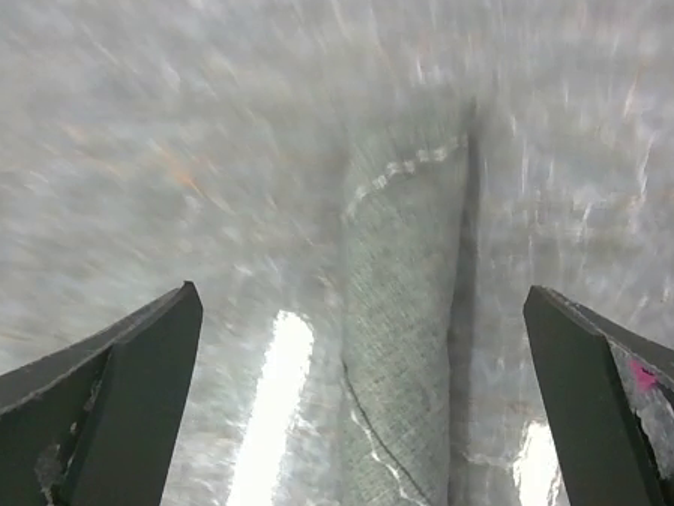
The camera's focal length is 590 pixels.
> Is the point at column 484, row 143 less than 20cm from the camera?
no
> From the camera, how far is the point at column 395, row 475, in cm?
30cm
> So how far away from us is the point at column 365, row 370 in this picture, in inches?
12in
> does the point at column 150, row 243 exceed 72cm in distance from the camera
no
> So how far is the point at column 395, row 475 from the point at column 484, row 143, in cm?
21cm
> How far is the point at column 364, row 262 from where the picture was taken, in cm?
33cm
